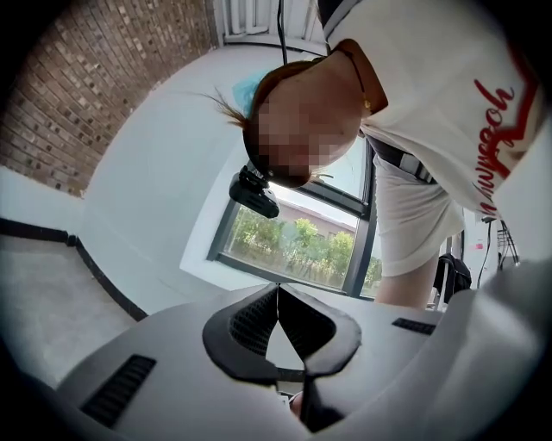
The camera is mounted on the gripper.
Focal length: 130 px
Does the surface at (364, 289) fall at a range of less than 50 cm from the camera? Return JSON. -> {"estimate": false}
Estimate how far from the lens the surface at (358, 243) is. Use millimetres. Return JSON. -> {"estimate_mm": 851}
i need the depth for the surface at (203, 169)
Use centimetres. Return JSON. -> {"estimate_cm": 49.1}
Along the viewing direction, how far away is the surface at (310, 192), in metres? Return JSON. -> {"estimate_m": 0.877}
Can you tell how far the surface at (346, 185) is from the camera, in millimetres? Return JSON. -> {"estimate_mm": 926}
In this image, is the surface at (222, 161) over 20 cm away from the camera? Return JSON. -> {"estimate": true}
